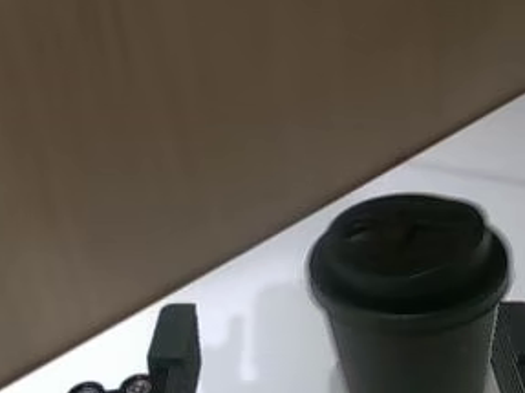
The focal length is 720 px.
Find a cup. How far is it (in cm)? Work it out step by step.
Position in the image: (408, 267)
Endpoints: (335, 346), (507, 285)
Size in pixels = √((507 − 335)² + (346 − 285)²) = 182 px
True size ≈ 7.6 cm
Depth = focal length × true size ÷ size in pixels = 720 × 7.6 ÷ 182 = 30.1 cm
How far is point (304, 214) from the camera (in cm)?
55.3
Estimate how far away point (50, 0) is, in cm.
37.2
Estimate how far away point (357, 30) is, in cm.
54.0
